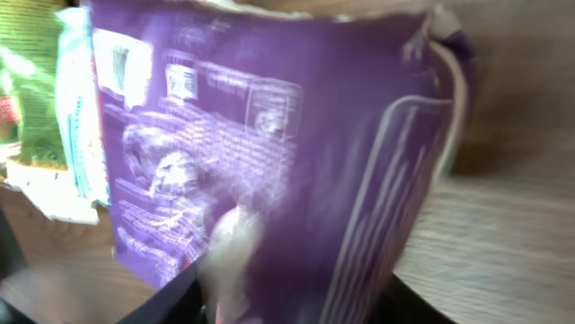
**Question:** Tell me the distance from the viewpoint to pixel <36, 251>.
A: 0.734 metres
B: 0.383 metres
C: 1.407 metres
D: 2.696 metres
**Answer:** B

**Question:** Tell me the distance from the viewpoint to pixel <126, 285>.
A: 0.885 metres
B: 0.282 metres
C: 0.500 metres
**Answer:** B

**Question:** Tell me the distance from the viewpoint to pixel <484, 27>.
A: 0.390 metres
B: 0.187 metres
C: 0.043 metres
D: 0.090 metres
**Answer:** D

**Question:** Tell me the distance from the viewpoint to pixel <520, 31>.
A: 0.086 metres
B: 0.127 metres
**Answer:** A

